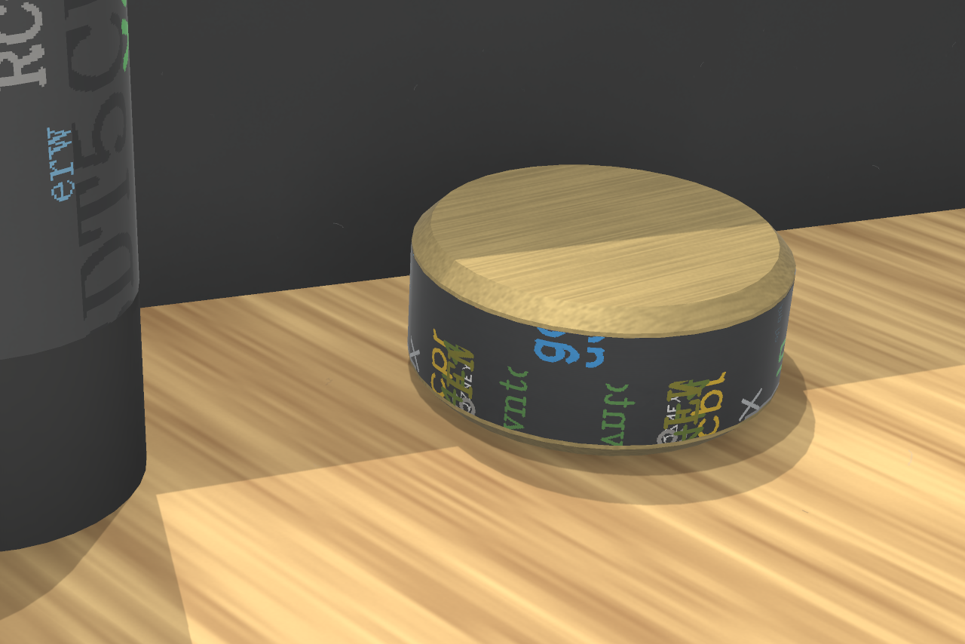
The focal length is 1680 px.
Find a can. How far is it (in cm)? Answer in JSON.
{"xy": [598, 308], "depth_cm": 33.6}
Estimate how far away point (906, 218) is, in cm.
47.7
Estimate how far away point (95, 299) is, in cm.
30.2
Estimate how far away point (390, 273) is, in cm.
42.4
